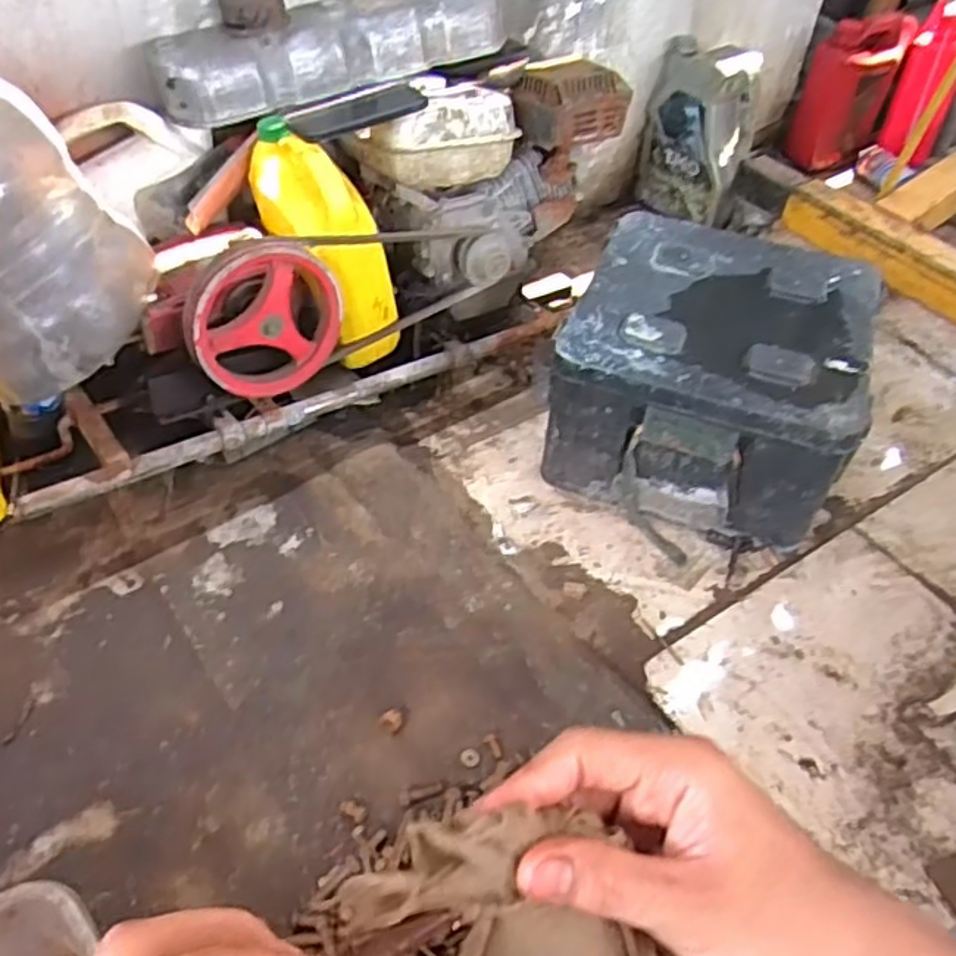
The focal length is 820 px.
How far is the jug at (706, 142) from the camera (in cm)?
149.8
